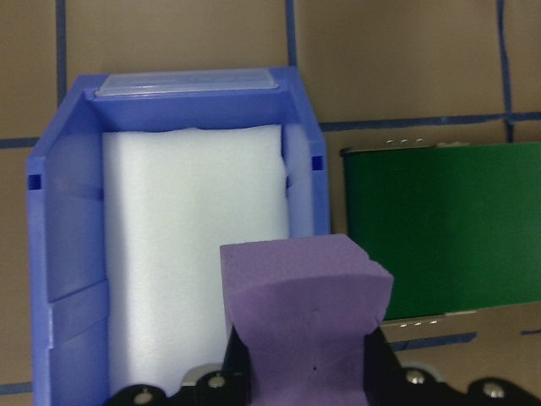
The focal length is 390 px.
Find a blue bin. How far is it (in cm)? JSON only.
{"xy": [211, 99], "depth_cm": 35.0}
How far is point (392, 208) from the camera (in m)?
0.35
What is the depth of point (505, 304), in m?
0.35
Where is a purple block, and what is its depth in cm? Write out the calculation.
Pixel: (305, 299)
Edges: (236, 328), (382, 317)
Apparent size = sqrt((382 - 236)^2 + (328 - 317)^2) = 146 px
Physical size: about 5.2 cm
Depth = focal length * physical size / apparent size = 390 * 5.2 / 146 = 13.9 cm
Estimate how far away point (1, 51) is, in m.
0.40
